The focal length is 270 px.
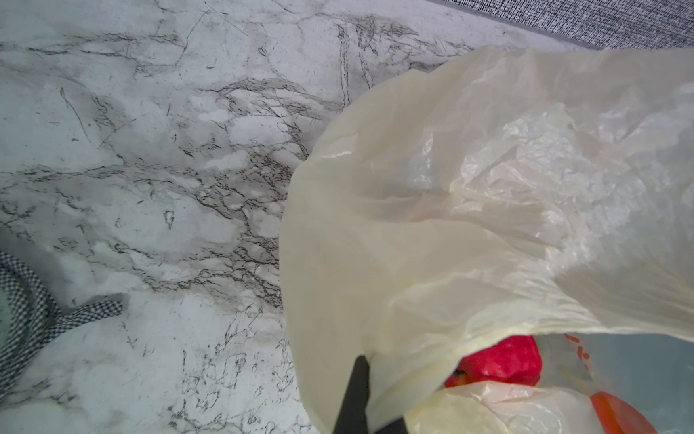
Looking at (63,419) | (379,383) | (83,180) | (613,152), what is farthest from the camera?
(83,180)

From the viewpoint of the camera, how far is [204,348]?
220mm

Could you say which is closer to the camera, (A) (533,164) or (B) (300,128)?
(A) (533,164)

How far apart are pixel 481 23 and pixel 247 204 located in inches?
15.48

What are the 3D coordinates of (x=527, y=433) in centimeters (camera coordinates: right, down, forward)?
(10.3, 11.6, 14.9)

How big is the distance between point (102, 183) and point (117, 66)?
0.376ft

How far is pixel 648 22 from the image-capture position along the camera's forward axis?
389 millimetres

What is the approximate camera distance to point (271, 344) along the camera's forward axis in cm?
22.7

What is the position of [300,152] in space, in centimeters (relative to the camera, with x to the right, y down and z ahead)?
(-4.5, -6.1, 27.7)

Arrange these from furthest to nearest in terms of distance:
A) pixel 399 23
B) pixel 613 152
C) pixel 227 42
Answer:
pixel 399 23
pixel 227 42
pixel 613 152

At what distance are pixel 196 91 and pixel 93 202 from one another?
5.02 inches

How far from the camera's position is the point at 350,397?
7.4 cm

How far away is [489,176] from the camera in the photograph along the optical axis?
127 millimetres

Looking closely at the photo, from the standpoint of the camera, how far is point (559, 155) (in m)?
0.12

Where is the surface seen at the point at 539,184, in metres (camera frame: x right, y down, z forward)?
(0.089, -0.014, 0.119)

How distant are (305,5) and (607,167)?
35.2 cm

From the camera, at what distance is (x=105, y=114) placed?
26.0 cm

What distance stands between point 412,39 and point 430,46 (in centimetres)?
2.5

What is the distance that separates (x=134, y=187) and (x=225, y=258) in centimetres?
9.8

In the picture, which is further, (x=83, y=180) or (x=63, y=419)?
(x=83, y=180)

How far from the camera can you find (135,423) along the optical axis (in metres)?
0.20

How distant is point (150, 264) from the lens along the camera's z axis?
231 millimetres

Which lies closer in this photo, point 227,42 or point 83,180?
point 83,180
